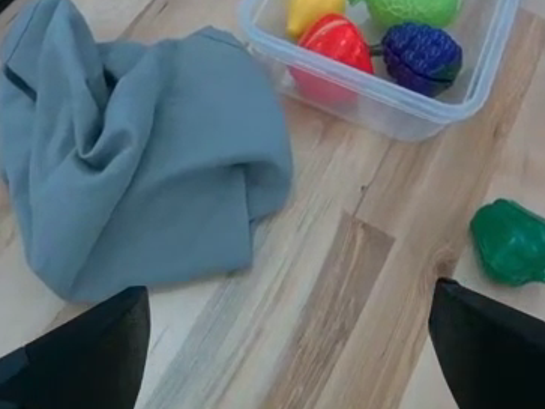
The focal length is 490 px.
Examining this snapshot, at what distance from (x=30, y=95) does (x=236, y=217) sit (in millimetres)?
162

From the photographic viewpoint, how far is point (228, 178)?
0.30 metres

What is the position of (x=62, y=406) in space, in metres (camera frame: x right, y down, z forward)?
(-0.029, 0.028, 0.065)

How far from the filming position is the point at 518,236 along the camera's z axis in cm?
30.6

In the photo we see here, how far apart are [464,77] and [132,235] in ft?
0.86

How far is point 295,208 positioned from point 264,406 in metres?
0.13

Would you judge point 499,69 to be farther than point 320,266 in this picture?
Yes

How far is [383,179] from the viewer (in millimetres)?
358

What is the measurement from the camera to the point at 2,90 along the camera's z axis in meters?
0.32

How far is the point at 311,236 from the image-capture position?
33.3 cm

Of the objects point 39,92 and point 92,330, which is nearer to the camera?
point 92,330

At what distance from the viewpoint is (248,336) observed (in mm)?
299

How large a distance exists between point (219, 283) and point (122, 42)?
19.4 centimetres

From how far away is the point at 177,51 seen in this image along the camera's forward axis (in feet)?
1.10

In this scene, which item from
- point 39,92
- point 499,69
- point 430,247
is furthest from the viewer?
point 499,69

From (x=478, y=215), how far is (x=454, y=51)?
0.12 metres

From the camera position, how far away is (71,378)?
67mm

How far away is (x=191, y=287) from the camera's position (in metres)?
0.31

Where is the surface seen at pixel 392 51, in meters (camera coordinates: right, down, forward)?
(0.088, -0.112, 0.369)

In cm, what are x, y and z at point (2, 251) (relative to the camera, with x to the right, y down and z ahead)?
(-17.5, 3.1, 30.3)

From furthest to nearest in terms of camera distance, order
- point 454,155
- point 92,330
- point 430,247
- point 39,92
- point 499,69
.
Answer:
point 499,69 → point 454,155 → point 430,247 → point 39,92 → point 92,330

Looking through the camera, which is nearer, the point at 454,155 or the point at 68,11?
the point at 68,11

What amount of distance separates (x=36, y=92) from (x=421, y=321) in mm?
296
